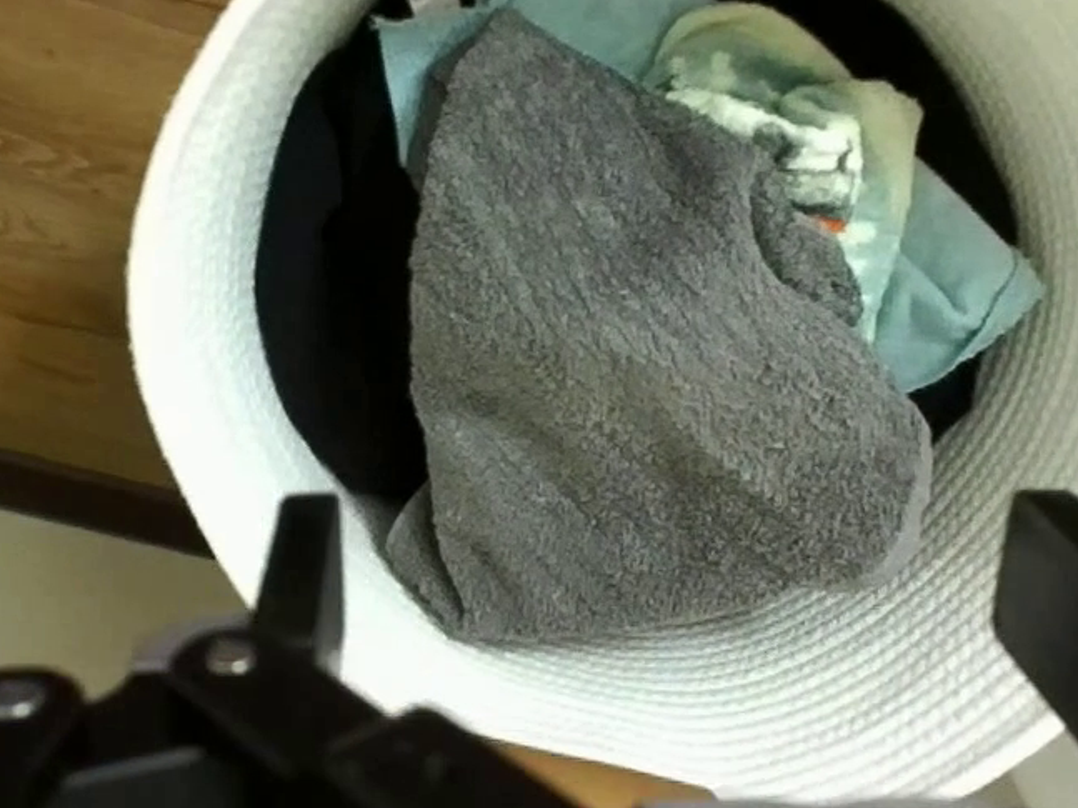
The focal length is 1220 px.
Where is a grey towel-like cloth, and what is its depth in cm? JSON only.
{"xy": [670, 425], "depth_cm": 48.2}
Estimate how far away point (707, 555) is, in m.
0.522
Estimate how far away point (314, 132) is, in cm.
54.0
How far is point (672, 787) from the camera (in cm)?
50.9
